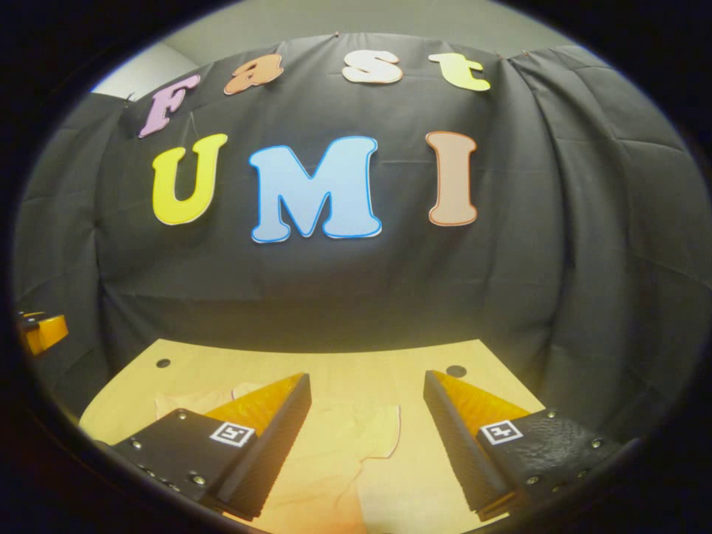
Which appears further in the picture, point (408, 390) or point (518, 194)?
point (518, 194)

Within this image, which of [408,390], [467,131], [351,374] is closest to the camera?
[408,390]

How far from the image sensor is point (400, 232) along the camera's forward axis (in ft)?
2.086

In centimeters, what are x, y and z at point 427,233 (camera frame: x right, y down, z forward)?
(20.1, -10.6, 64.0)

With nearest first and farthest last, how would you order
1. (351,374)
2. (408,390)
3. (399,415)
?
(399,415) → (408,390) → (351,374)

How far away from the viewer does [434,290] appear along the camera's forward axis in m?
0.647

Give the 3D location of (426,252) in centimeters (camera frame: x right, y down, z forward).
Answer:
(19.8, -4.7, 64.2)

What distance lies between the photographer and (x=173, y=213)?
0.579 meters

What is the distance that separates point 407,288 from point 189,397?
68.3 centimetres

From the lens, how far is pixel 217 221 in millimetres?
622

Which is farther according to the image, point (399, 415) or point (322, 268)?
point (322, 268)

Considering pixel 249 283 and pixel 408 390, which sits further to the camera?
pixel 249 283

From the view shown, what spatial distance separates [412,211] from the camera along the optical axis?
635mm

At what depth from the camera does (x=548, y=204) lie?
53.5cm

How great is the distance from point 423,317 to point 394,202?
382mm

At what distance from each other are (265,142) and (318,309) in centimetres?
62.0

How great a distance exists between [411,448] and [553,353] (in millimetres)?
543

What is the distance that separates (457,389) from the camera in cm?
10.9

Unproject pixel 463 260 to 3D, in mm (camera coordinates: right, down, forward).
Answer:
(311, -22, 639)

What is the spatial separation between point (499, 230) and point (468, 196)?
15.2cm

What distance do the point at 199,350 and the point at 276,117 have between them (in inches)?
36.18

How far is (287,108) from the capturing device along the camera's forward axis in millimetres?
615

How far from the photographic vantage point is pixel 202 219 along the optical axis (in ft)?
2.020
